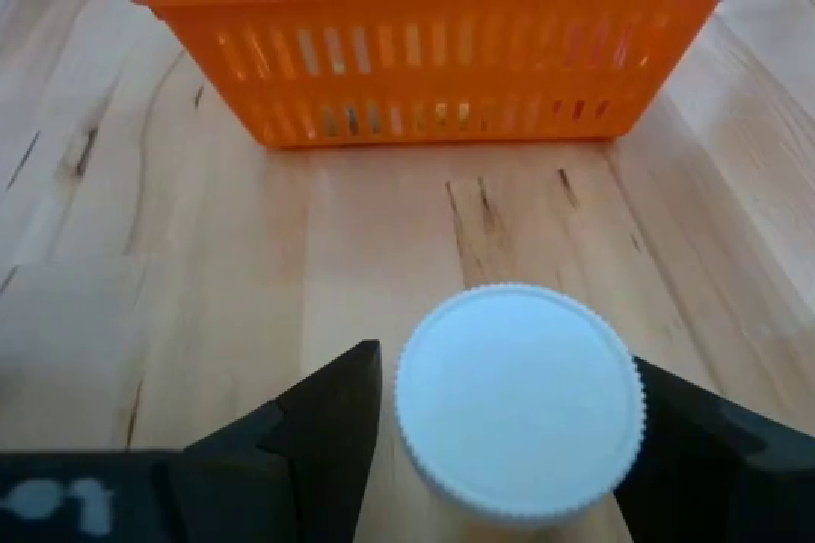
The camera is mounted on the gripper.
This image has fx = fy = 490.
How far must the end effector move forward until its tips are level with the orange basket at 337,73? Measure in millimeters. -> 51 mm.
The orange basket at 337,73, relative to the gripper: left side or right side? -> Hmm, left.
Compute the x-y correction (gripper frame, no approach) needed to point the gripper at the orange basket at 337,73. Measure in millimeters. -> The in-plane displacement from the gripper axis to the orange basket at 337,73 amounts to 39 mm to the left and 62 mm up.
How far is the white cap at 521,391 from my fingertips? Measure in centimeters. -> The fingertips are 5.9 cm from the white cap at 521,391.
